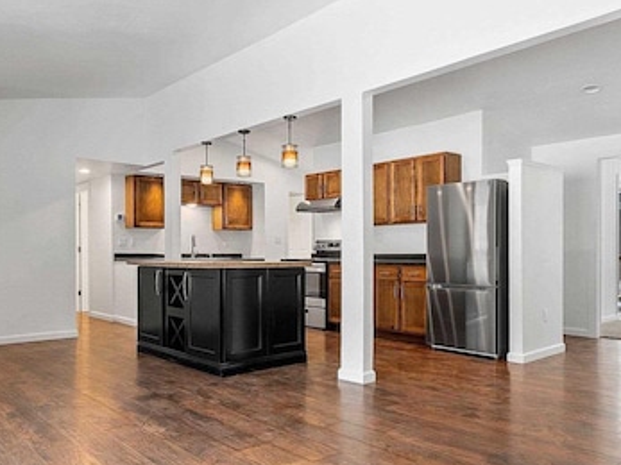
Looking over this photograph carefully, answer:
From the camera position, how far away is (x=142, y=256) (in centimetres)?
850

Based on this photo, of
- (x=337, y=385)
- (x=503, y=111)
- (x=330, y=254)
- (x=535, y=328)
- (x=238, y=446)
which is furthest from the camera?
(x=330, y=254)

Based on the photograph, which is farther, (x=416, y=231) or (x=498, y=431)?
(x=416, y=231)

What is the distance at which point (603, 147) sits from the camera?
301 inches

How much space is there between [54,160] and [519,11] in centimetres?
537

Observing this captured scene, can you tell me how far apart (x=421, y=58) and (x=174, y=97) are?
3607 millimetres

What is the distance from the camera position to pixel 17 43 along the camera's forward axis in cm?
478

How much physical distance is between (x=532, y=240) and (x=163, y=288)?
3.55 meters

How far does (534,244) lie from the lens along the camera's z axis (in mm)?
5856

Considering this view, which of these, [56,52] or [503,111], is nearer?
[56,52]

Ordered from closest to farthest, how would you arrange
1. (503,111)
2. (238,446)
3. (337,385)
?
(238,446), (337,385), (503,111)

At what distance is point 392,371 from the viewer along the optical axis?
16.3 feet

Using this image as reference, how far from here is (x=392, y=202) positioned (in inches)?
297

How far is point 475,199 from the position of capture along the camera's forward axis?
19.1 feet

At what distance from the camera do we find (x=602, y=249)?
8.44 m

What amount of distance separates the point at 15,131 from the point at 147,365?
3308mm

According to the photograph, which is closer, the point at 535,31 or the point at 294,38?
the point at 535,31

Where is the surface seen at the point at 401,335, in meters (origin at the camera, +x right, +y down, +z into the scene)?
(1.05, 1.20, 6.92)

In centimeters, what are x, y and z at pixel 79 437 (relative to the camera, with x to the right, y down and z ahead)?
(-127, 112, 314)

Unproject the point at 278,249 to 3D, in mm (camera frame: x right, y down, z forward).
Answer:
(-550, 291, 9817)

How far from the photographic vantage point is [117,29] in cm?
471

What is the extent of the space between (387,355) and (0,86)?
4.70m

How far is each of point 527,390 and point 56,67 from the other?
493 cm
